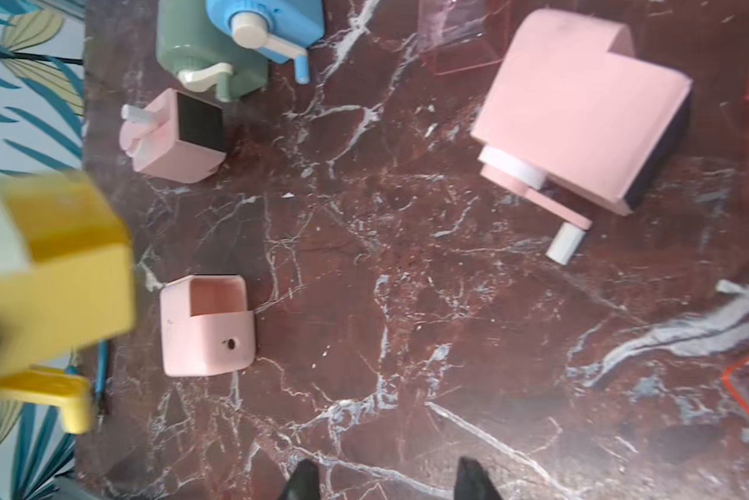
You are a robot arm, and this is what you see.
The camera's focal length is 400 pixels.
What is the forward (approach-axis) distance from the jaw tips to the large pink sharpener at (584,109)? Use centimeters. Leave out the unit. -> 11.5
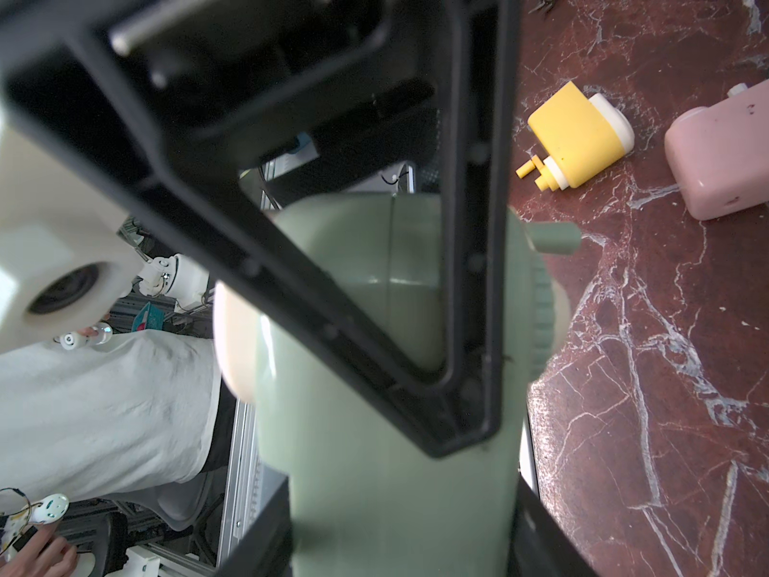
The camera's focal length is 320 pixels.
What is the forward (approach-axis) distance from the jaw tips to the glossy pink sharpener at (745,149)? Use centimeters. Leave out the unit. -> 17.6
